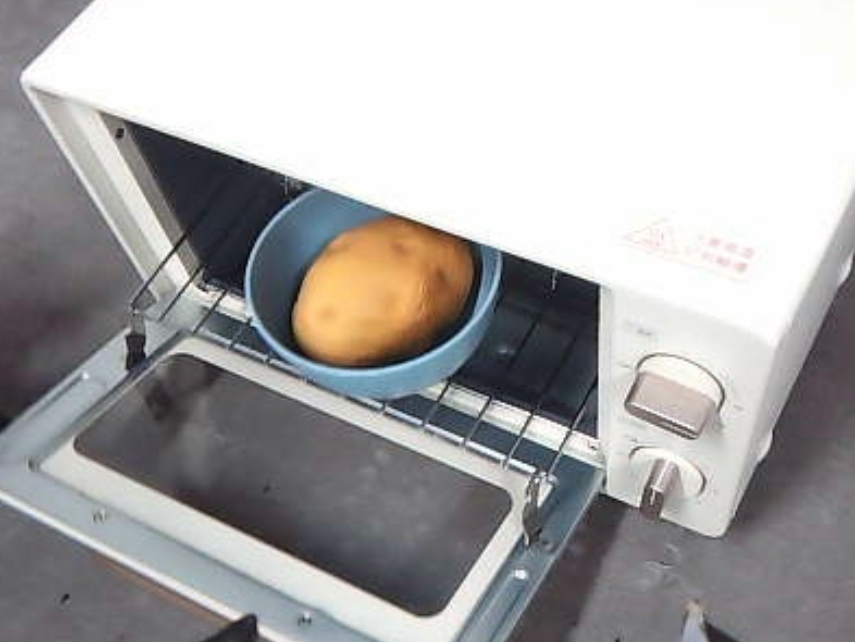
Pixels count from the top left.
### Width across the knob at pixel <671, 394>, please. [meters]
0.035 meters

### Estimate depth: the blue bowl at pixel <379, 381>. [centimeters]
42.1 centimeters

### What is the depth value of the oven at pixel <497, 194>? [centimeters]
38.1 centimeters

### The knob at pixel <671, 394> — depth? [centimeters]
38.6 centimeters

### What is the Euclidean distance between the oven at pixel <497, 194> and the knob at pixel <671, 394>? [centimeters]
10.4 centimeters

